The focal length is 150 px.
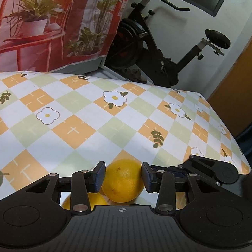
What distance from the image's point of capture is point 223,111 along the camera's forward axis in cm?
72.6

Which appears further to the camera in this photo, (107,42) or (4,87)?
(107,42)

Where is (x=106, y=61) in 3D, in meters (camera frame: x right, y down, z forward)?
(-0.183, -0.615, 1.276)

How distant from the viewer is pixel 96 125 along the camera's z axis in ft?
0.83

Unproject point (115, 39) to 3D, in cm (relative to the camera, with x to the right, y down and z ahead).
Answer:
(-9.3, -76.5, 112.4)

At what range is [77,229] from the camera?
0.04 meters

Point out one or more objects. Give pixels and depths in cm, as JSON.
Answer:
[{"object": "exercise bike", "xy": [164, 59], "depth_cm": 91.3}]

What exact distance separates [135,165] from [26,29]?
28.55 inches

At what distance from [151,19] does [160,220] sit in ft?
5.00

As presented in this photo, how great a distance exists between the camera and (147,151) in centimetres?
25.7

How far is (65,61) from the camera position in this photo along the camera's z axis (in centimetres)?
81.7

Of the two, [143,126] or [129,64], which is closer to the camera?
[143,126]

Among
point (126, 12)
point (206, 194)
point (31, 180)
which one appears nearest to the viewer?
point (206, 194)

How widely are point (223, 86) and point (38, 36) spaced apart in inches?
39.87

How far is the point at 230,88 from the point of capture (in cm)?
64.6

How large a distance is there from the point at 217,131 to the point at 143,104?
266mm

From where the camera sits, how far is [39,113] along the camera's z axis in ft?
0.74

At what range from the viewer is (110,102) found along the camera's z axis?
0.31m
